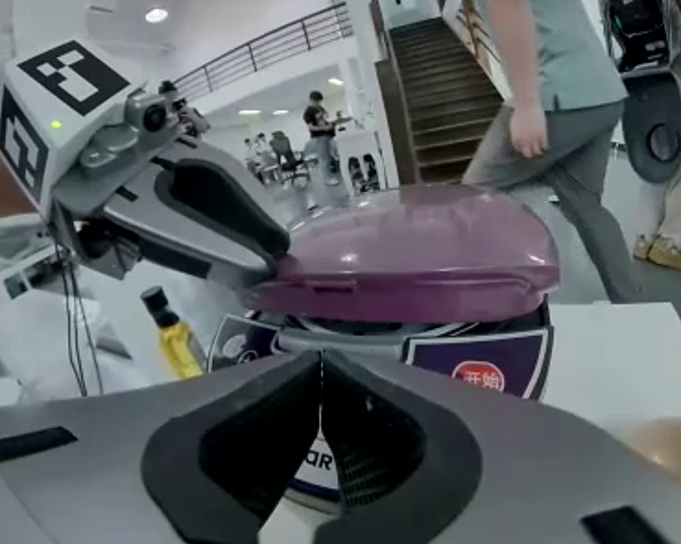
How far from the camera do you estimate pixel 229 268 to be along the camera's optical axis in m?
0.15

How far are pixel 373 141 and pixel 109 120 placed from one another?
8.364 feet

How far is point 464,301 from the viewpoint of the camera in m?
0.15

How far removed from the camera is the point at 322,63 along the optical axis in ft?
16.25

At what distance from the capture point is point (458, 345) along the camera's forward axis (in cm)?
13.9

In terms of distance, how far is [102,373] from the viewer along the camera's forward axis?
1424 mm

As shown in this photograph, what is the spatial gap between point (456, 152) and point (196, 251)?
290.8 cm

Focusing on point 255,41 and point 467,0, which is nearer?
point 467,0

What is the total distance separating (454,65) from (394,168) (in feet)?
8.04

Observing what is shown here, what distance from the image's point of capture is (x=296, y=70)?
5.12 m

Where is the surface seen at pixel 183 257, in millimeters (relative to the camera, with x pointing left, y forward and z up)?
(86, 141, 6)

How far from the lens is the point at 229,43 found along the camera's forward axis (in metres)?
5.02

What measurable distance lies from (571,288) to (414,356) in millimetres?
1420

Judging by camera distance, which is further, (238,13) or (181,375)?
(238,13)

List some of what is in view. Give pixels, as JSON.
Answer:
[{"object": "lid", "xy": [410, 248]}]

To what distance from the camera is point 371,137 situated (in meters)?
2.35

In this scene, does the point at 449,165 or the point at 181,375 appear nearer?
the point at 181,375

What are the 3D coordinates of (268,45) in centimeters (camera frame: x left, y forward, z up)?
(165.6, 498.7, 522.4)
